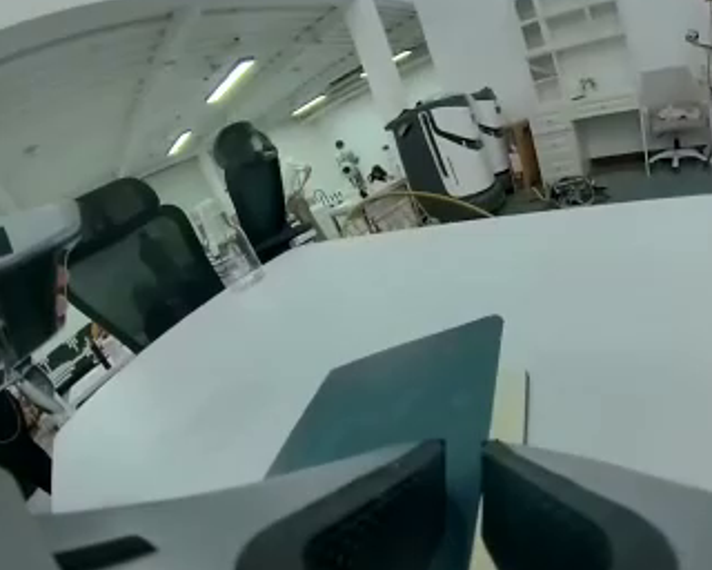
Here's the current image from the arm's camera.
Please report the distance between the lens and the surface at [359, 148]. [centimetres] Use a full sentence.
Looking through the camera, the surface at [359, 148] is about 564.2 cm away.

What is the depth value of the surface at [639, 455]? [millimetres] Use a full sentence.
Along the camera's viewing axis, the surface at [639, 455] is 100 mm out.

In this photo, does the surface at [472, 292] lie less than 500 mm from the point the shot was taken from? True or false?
true

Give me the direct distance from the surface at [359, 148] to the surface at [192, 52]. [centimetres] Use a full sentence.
A straight line from the surface at [359, 148] to the surface at [192, 52] would be 311.2 cm long.

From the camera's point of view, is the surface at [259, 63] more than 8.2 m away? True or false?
false

